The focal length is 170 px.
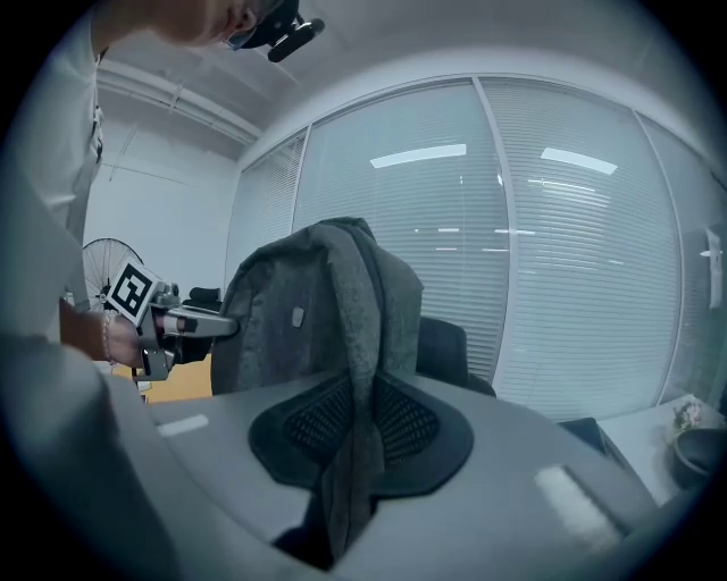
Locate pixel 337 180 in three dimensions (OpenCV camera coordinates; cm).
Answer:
(-14.3, -56.8, 82.3)

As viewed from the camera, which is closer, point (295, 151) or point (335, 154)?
point (335, 154)

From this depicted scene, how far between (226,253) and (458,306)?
197.2 cm

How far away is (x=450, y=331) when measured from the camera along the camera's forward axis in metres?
0.469

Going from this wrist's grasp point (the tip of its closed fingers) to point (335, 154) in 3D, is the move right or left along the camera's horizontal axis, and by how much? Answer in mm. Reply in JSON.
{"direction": "left", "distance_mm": 161}

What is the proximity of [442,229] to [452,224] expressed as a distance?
4.4 centimetres

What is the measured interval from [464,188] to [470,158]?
154mm

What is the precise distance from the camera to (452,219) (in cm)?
58.2

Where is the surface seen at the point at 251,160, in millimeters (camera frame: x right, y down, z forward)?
(-1134, -1272, 1294)

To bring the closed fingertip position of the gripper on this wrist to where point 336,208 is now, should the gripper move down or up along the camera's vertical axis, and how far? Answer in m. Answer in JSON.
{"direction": "up", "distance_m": 0.457}

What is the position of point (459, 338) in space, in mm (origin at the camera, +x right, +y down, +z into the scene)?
(268, 146, 438)

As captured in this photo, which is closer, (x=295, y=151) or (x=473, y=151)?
(x=473, y=151)

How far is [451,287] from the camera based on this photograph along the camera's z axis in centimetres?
58.8

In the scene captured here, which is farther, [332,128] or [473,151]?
[332,128]

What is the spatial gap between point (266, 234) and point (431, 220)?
1.067 meters

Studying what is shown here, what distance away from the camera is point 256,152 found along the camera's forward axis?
1276 mm

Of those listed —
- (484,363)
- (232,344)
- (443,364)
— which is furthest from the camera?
(484,363)

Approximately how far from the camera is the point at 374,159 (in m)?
0.731

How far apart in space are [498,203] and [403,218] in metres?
0.372

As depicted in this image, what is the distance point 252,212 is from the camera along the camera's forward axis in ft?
3.943

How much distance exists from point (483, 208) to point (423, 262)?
31.2cm

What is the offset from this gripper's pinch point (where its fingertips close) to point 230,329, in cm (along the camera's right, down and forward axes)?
(-16.7, 0.2, 7.8)

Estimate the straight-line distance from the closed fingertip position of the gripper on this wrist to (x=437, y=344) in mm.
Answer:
454

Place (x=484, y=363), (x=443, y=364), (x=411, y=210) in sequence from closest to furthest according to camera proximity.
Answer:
1. (x=443, y=364)
2. (x=484, y=363)
3. (x=411, y=210)

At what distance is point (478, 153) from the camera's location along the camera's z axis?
1.687 feet

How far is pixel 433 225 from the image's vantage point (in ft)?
2.023

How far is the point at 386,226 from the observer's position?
0.704 metres
